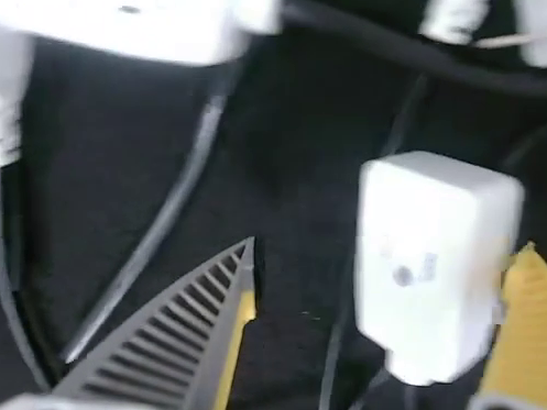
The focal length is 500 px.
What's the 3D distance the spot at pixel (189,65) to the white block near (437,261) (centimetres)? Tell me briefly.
Straight line: 7.3 cm.
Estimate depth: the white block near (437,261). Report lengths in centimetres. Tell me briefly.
Around 11.0 cm.
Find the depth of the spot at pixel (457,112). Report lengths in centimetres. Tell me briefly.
It's 12.0 cm away.
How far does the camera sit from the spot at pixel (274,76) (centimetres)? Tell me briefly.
The camera is 11.9 cm from the spot at pixel (274,76).
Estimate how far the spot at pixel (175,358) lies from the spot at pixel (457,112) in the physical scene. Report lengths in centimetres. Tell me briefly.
About 8.4 cm apart.
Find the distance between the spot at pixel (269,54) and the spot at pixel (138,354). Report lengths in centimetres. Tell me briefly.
My estimate is 7.1 cm.
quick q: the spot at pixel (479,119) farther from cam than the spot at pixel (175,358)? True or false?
True
